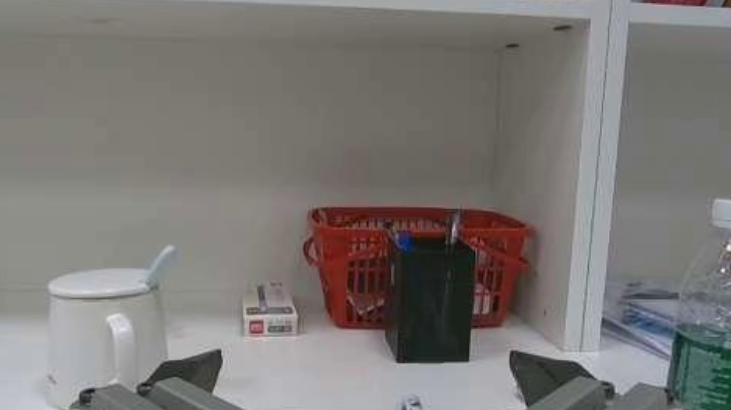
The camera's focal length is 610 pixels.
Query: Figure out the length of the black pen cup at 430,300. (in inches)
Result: 5.3
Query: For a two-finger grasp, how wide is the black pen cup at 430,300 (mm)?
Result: 77
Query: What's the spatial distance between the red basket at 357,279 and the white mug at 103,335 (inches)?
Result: 11.2
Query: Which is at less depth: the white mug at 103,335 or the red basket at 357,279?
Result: white mug
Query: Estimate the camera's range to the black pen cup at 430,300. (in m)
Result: 0.566
